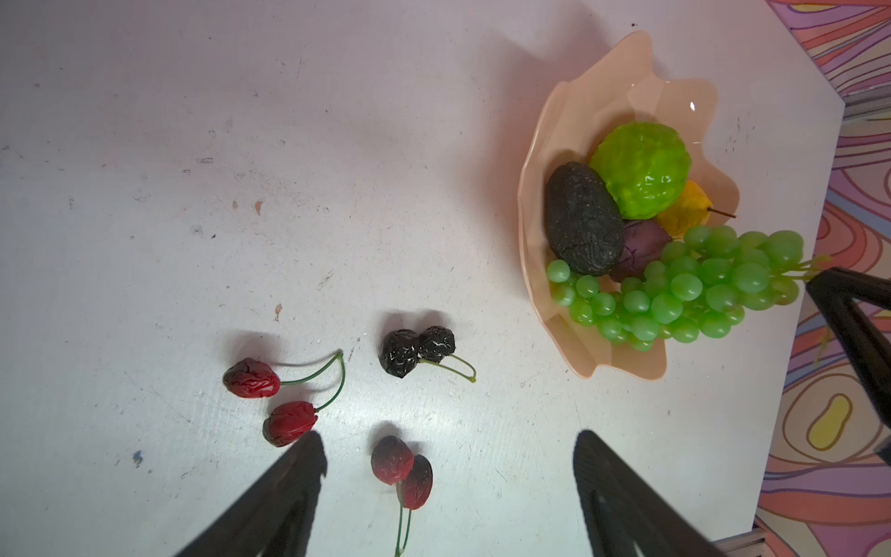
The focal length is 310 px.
**To drag the bumpy green ball toward the middle of the image, which side of it do you hold, left or right?
A. left B. right**
A

**After giving the photo a quarter turn to the right, is the gripper above or below the bumpy green ball?
A. below B. above**
B

